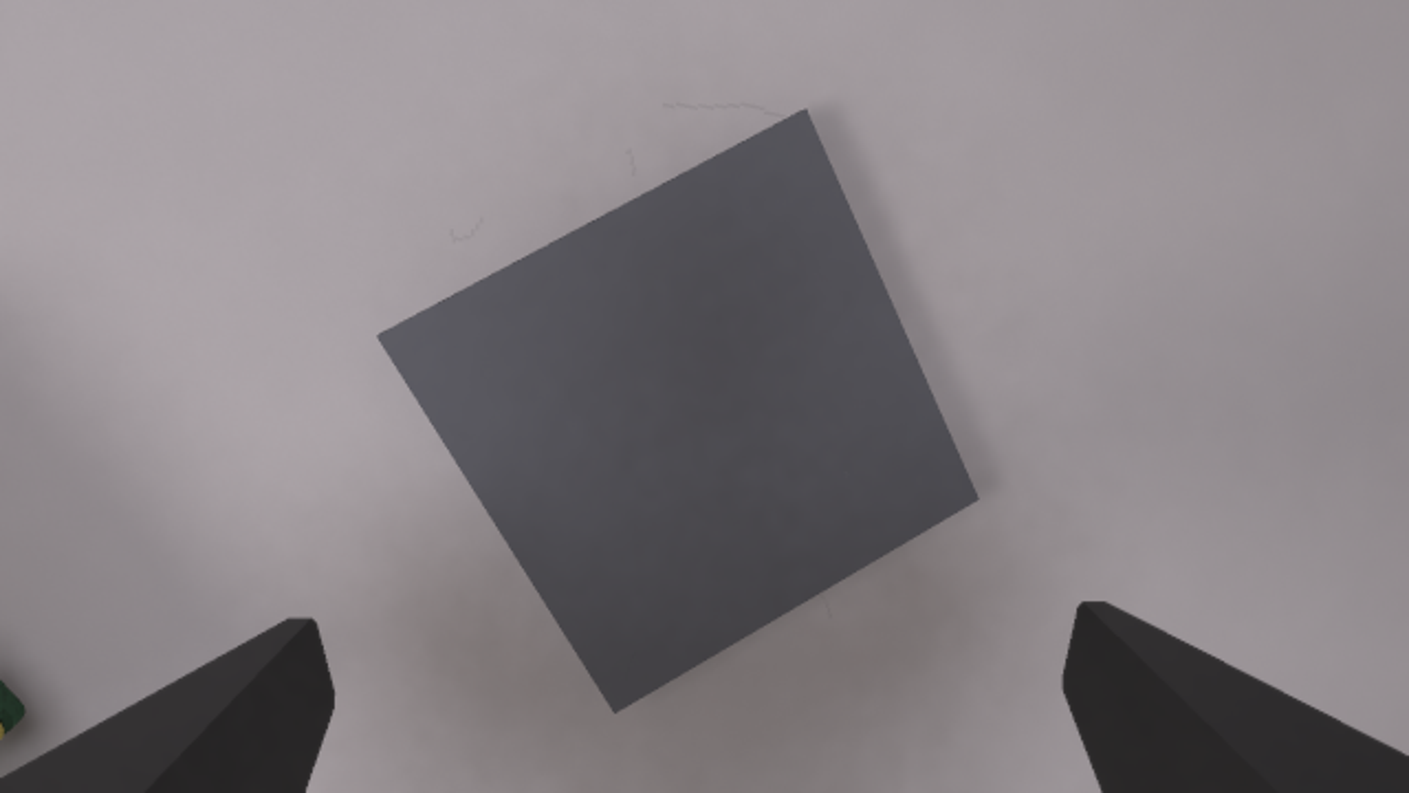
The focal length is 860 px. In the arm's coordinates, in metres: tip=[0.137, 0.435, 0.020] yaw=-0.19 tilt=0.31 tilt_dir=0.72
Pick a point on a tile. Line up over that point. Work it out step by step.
Tile: at (690, 410)
Spot straight below the gripper: (628, 480)
Offset right in the picture ~ 0.014 m
Offset up in the picture ~ 0.014 m
Picture right, in the arm's axes = (cos(yaw), sin(yaw)) = (cos(-0.19), sin(-0.19)) = (0.982, -0.189)
Picture up, in the arm's axes = (-sin(yaw), cos(yaw)) = (0.189, 0.982)
Move = offset right * picture right + offset up * picture up = 0.014 * (0.982, -0.189) + 0.014 * (0.189, 0.982) = (0.016, 0.011) m
New position = tip + move = (0.137, 0.435) + (0.016, 0.011) = (0.153, 0.446) m
Distance to move = sqrt(0.016**2 + 0.011**2) = 0.019 m
Lined up before the move (within 0.02 m)? 0.019 < 0.02, so yes
